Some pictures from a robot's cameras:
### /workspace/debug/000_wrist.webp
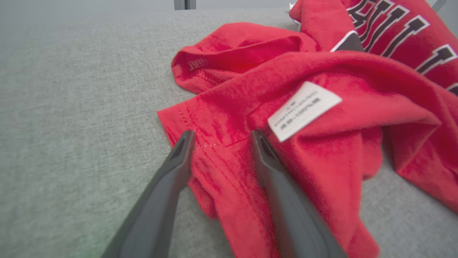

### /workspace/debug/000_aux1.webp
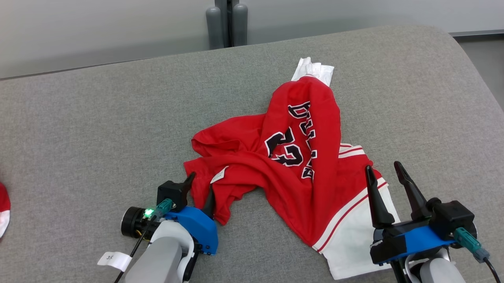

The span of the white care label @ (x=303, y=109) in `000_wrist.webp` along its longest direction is 30 mm.
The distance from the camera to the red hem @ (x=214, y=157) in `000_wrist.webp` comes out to 95 mm.
